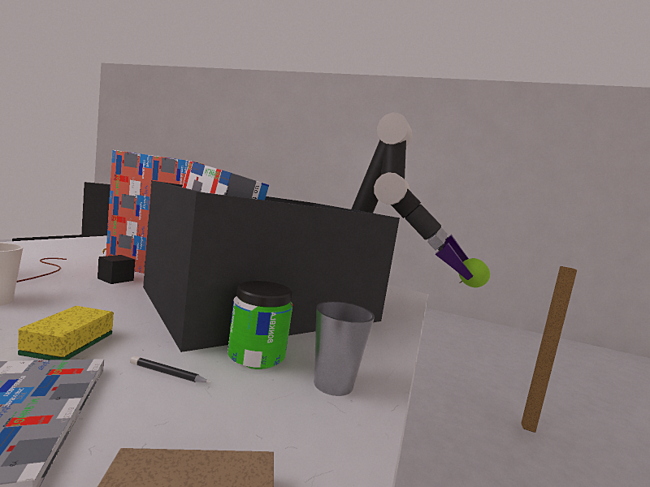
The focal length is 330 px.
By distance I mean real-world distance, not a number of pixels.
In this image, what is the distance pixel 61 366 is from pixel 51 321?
0.085 meters

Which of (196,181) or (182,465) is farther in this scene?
(196,181)

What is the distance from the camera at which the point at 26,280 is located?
0.634 m

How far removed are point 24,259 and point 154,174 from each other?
1.158 feet

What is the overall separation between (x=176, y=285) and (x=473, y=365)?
8.334 feet

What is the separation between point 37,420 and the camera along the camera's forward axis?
28.5 centimetres

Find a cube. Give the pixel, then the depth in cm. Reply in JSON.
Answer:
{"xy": [115, 269], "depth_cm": 68.4}

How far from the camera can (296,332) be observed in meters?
0.573

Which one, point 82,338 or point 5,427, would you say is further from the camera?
point 82,338

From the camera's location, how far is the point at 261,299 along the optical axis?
428mm

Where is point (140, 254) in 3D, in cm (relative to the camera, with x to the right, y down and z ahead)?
(-43.0, 2.6, 78.2)

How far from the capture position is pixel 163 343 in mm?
475

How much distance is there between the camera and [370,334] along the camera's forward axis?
0.622 meters

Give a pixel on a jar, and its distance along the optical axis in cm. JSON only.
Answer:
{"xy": [260, 325], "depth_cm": 43.0}

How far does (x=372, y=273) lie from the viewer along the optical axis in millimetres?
659

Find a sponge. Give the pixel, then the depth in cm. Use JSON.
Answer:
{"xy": [64, 333], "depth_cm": 39.6}

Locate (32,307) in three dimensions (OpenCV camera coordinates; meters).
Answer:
(-0.460, 0.100, 0.527)

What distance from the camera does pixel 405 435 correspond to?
1.603 meters

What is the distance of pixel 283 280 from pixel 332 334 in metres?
0.168

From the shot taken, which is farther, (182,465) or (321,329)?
(321,329)

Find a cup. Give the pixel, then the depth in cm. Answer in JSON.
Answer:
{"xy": [340, 345], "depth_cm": 39.5}
